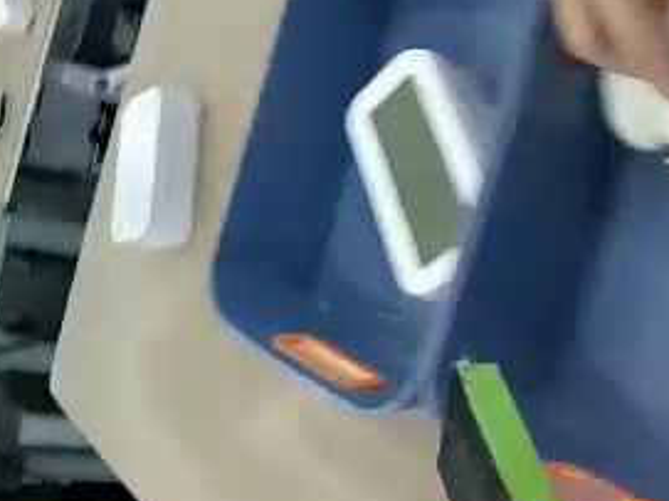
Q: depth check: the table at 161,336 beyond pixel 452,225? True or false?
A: true
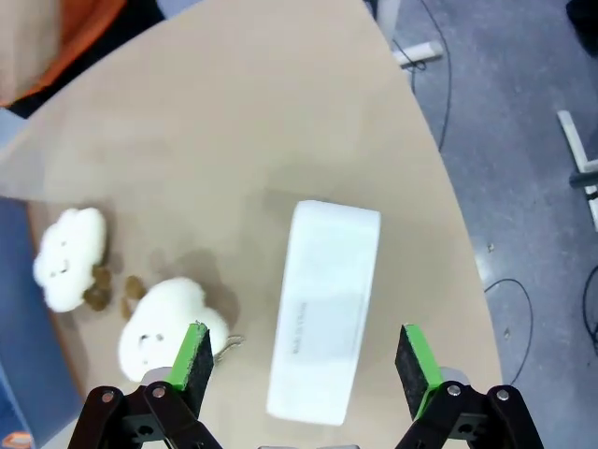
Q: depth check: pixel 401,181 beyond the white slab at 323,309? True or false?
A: true
